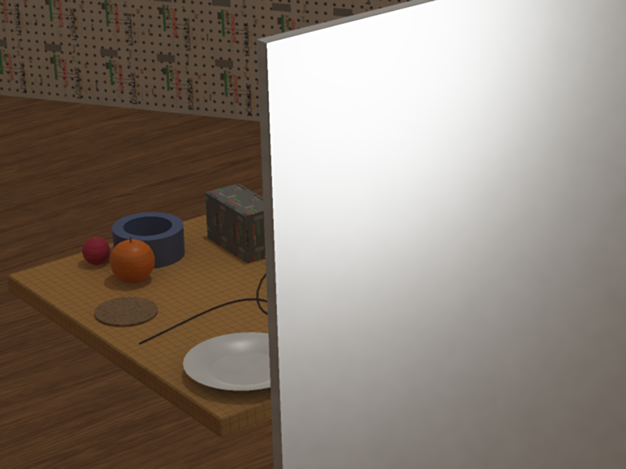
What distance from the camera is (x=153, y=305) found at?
2801 mm

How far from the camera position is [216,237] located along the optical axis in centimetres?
300.0

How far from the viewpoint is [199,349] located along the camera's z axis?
8.679ft

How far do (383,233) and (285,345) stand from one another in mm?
185

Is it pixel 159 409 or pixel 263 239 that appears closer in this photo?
pixel 263 239

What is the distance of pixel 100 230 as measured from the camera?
17.585 ft

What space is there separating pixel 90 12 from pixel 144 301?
3.503 metres

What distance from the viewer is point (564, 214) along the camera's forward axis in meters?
2.542

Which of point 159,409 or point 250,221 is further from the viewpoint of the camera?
point 159,409

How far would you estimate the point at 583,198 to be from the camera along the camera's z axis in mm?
2555

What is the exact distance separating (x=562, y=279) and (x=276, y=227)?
20.08 inches

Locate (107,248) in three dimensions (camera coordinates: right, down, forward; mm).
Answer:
(-315, 22, 2932)

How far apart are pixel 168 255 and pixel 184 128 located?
318.7 cm

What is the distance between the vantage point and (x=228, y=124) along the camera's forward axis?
6113mm

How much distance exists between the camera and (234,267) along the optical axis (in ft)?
9.592

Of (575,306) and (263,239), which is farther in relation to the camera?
(263,239)

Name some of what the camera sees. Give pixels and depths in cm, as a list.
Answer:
- ball (95, 251): 292.0 cm
- box (236, 221): 292.9 cm

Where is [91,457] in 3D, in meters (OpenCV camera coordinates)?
(-0.489, 0.492, 4.216)
